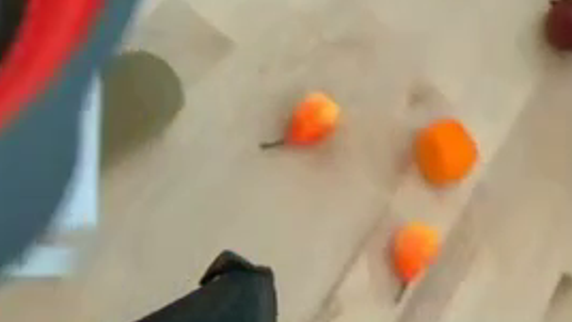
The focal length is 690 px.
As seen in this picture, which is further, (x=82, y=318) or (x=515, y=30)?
(x=515, y=30)

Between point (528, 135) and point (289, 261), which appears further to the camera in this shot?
point (528, 135)

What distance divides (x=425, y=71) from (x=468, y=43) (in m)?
0.049

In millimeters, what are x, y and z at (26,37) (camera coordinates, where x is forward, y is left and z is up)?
(234, 78, 38)

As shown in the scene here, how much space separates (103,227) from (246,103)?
111 mm

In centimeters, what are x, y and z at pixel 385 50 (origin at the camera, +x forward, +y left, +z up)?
(48.7, -7.1, 7.9)

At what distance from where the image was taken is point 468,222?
46.9cm

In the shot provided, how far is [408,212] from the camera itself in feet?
1.501

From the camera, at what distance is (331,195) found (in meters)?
0.443

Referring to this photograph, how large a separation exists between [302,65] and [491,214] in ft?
0.557

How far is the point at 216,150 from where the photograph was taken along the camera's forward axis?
42.9 cm

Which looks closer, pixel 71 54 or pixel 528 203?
pixel 71 54

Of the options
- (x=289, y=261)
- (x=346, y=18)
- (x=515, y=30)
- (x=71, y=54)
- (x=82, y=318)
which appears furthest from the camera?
(x=515, y=30)

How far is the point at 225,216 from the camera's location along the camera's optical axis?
16.50 inches

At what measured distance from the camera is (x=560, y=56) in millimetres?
541

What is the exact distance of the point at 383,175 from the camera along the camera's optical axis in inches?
18.07

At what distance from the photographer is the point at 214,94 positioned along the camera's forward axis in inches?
17.26

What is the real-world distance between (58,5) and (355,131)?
0.858 ft

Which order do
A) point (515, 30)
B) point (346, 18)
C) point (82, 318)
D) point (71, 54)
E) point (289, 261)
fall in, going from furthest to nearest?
point (515, 30) > point (346, 18) > point (289, 261) > point (82, 318) > point (71, 54)

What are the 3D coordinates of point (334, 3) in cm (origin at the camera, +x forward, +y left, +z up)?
(48.4, -3.5, 11.0)

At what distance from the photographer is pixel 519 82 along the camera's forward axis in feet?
1.705

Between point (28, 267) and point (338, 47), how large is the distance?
22.9 centimetres
